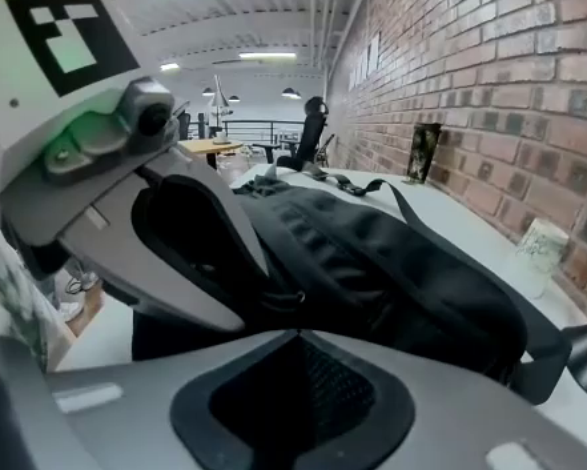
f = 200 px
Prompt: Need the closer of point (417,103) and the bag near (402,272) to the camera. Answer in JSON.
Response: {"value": "bag near (402,272)"}

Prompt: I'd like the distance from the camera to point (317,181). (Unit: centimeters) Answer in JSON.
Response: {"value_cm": 50.1}

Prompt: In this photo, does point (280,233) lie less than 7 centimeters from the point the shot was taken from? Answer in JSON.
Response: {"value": false}

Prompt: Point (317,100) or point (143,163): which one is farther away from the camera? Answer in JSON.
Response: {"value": "point (317,100)"}

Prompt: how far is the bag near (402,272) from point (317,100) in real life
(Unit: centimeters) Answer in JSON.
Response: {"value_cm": 176.8}

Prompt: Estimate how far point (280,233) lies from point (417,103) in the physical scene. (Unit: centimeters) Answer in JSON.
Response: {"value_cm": 88.2}

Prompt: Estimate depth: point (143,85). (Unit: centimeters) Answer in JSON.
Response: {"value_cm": 7.0}

